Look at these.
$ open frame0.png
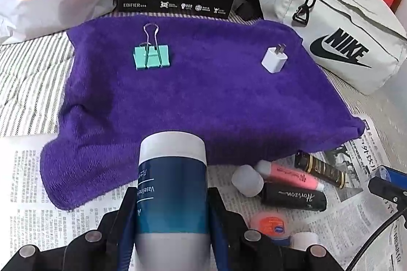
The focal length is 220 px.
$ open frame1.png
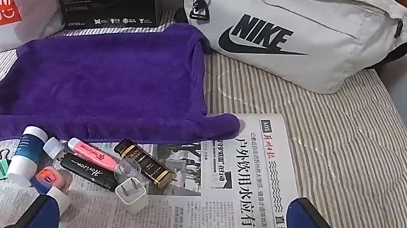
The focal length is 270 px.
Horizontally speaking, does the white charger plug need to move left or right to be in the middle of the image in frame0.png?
Left.
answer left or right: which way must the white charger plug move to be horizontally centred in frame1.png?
Right.
